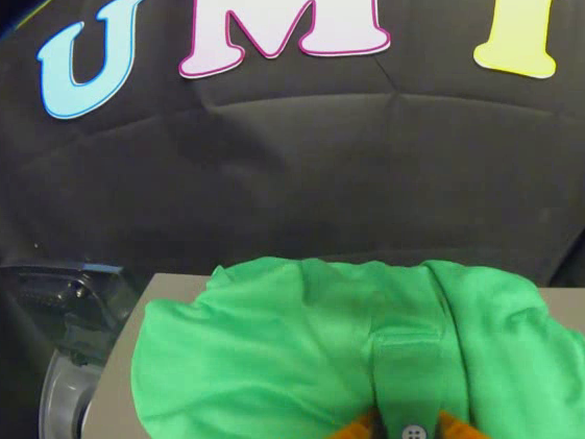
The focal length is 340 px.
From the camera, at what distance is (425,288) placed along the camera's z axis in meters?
0.169

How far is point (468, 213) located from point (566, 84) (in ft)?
1.241

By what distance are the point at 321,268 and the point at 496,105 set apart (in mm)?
545

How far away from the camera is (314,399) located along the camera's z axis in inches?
5.09

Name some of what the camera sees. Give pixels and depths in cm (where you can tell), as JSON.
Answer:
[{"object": "washing machine", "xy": [69, 392]}, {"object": "green shirt", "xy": [276, 381], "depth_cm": 13.8}]

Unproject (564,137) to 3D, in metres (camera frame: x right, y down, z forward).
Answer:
(0.500, -0.220, 0.499)

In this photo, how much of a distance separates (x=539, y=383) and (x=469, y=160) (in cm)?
57.4

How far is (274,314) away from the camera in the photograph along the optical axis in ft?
0.535

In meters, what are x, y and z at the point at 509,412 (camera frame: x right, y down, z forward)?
(0.085, 0.091, 0.098)

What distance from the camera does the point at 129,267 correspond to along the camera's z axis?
0.859m

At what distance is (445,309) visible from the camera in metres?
0.153

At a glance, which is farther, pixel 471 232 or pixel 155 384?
pixel 471 232

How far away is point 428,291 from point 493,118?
1.747 feet

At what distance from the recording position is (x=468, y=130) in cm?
55.5

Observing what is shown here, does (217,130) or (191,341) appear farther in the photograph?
(217,130)

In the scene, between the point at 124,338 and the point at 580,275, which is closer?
the point at 124,338

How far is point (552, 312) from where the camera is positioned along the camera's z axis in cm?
15.8

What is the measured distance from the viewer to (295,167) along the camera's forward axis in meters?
0.655
